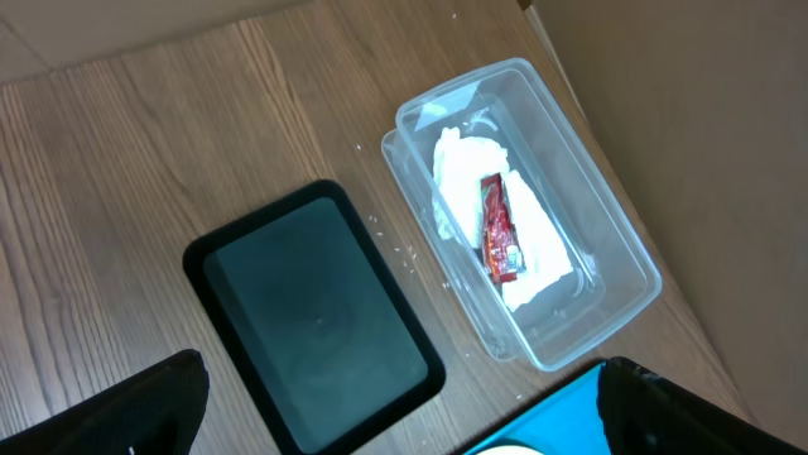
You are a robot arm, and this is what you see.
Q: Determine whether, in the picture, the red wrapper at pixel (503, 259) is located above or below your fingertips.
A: above
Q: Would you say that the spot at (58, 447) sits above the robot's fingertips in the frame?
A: no
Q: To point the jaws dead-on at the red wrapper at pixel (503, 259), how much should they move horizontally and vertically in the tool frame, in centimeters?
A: right: 11.8 centimeters / down: 18.0 centimeters
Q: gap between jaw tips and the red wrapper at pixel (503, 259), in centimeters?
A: 42.0 centimeters
